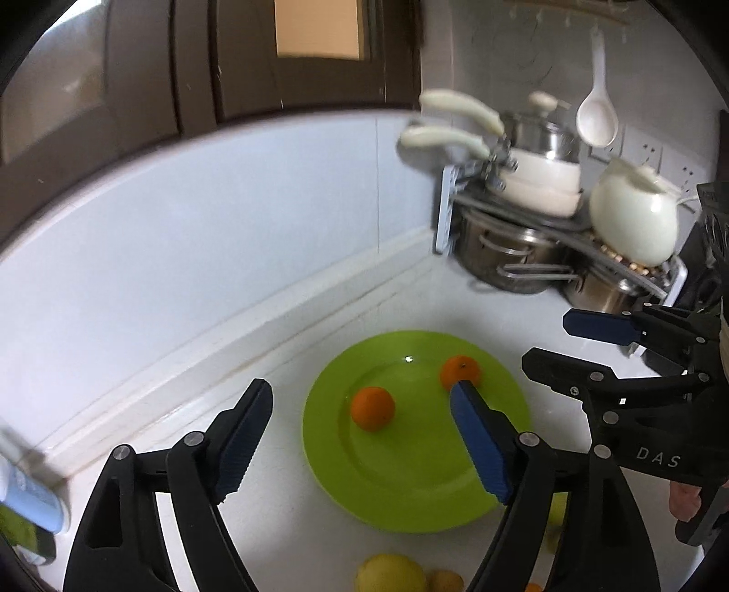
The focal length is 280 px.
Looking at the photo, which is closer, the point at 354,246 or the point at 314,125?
the point at 314,125

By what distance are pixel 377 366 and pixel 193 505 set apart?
0.259m

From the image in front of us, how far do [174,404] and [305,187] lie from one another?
0.942 feet

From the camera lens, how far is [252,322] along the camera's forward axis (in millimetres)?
303

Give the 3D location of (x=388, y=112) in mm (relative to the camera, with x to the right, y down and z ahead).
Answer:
(39, -288, 335)

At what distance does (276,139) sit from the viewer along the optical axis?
22.6 cm

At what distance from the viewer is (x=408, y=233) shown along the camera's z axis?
44.3cm

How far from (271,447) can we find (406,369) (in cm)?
16.3

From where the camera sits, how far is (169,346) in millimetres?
245

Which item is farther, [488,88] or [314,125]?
[488,88]

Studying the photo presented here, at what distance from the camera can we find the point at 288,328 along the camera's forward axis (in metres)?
0.338

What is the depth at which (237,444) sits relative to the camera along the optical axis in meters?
0.076

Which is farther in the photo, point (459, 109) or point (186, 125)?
point (459, 109)

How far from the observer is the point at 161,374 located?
0.792 ft

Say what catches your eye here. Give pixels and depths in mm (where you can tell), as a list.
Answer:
- yellow fruit (390, 574)
- backsplash wall (228, 255): 255 mm

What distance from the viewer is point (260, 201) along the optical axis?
0.824ft

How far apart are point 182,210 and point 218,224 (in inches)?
1.57

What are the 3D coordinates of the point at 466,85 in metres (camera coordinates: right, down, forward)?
(0.180, -0.386, 0.343)
